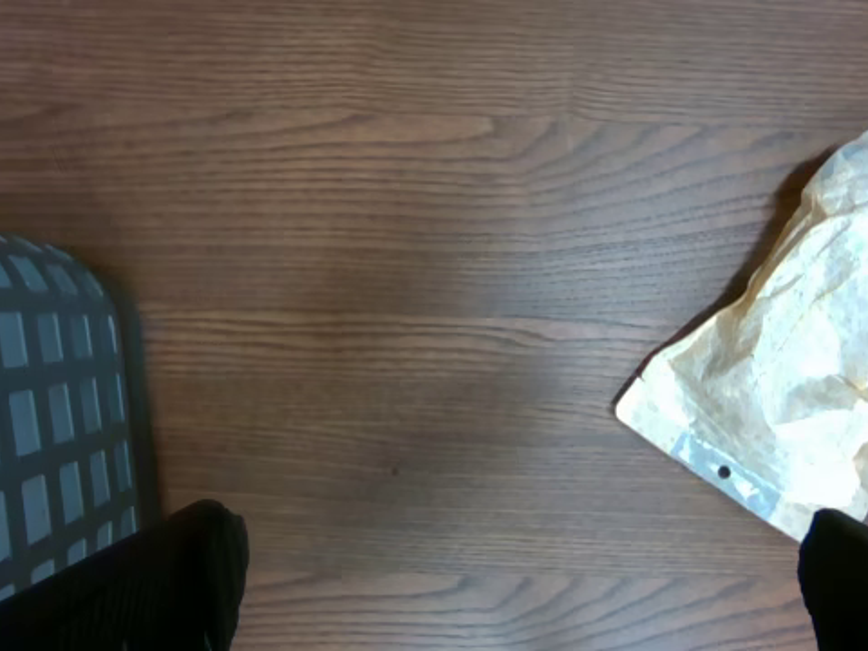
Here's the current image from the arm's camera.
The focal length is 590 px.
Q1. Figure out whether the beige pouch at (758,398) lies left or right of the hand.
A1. right

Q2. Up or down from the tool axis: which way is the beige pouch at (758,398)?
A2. down

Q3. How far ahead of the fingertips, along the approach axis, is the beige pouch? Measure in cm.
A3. 20.9 cm

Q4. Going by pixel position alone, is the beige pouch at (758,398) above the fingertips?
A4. yes

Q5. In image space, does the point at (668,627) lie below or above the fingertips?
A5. below

